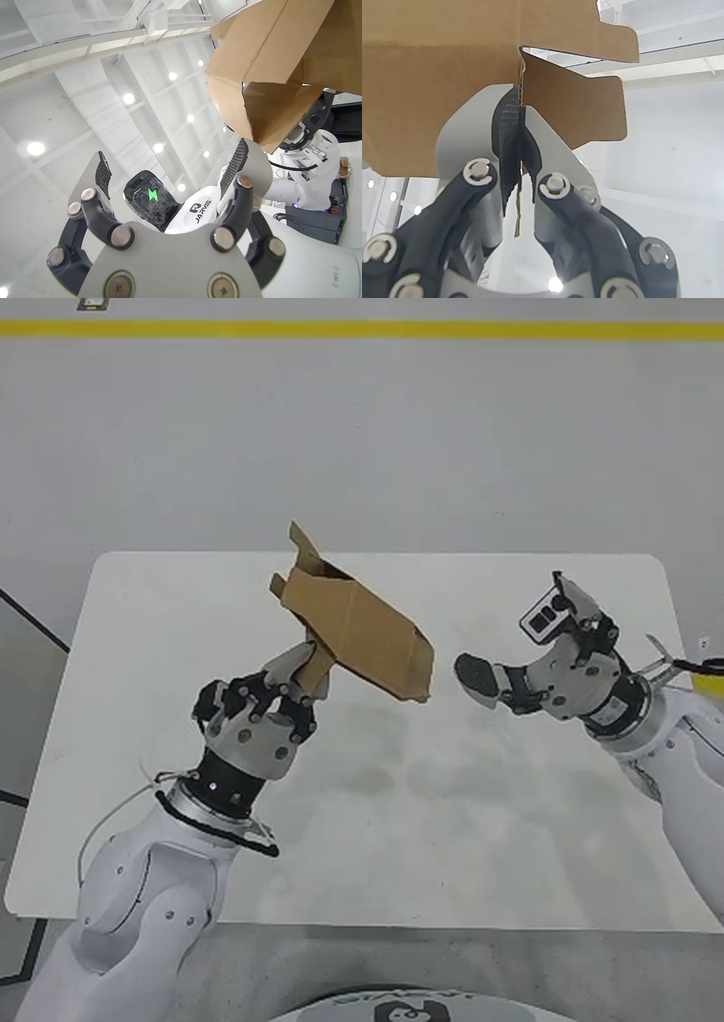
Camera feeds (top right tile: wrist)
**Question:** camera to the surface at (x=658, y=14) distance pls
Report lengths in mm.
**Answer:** 6743mm.

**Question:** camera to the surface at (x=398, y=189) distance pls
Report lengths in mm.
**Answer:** 10573mm.

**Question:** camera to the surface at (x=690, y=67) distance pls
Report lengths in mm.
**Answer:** 5473mm.

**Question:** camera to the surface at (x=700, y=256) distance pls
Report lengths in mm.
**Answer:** 6307mm.

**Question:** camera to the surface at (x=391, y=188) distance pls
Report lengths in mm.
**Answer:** 10434mm.

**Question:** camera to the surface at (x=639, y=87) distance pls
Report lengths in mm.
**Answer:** 6992mm.

